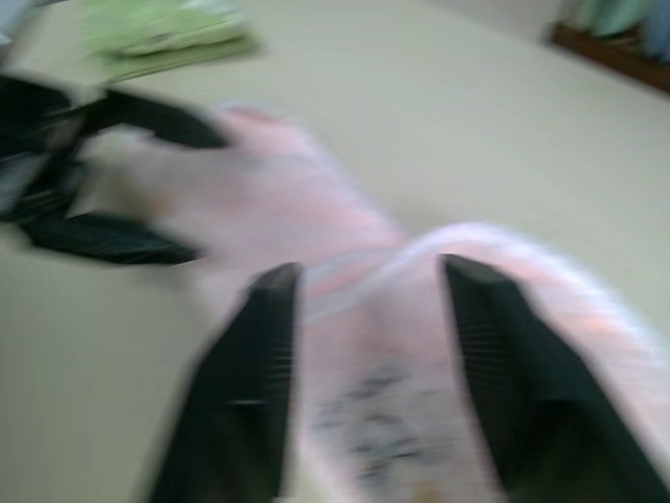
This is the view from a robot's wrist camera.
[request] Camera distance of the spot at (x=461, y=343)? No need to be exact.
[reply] 9 cm
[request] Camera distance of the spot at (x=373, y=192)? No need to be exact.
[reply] 27 cm
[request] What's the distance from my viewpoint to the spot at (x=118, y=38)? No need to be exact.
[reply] 38 cm
